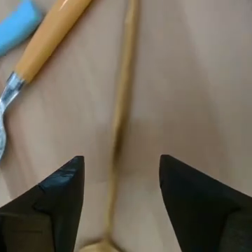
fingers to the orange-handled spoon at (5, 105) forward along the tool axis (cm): 4.4
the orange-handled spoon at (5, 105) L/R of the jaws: left
